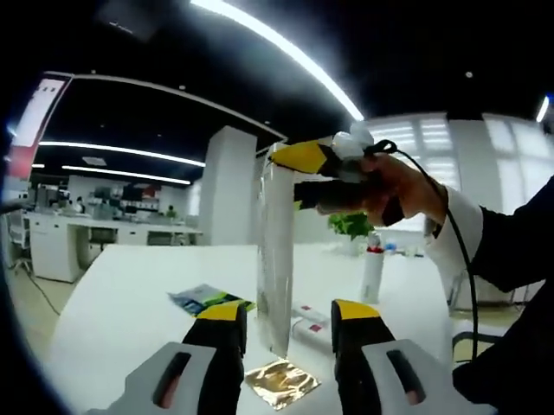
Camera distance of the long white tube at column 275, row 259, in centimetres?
Roughly 13.5 centimetres
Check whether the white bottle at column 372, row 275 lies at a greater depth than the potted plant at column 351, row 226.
No
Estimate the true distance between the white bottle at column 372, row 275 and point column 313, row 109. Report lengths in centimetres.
Roughly 294.4 centimetres
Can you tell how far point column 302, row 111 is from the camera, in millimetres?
Roughly 2665 millimetres
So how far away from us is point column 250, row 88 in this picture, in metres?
Roughly 2.119 metres
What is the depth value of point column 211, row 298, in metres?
Roughly 0.338 metres
